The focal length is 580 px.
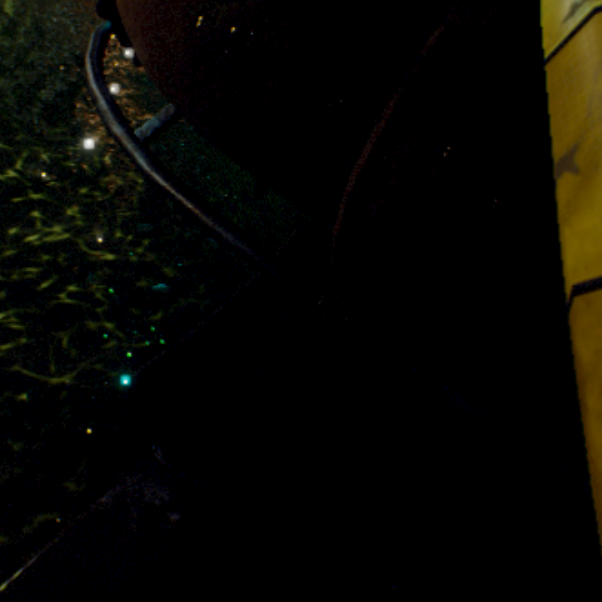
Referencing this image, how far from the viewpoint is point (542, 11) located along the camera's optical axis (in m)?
1.18

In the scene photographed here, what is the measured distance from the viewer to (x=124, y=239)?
38.5 ft

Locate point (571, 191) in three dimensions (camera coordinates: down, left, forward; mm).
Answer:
(-197, -474, 979)

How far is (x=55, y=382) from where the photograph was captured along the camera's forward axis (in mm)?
8978

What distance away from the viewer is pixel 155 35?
2.23 m

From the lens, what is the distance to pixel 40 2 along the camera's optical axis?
47.9 feet

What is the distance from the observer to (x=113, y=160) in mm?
13146

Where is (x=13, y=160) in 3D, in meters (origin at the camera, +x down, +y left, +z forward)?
(-3.00, 5.92, 11.94)

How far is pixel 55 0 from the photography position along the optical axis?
14302mm

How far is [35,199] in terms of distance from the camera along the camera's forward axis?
11.6 m

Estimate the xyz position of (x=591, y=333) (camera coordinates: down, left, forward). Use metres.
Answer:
(0.04, -0.46, 0.92)

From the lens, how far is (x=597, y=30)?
0.97 metres
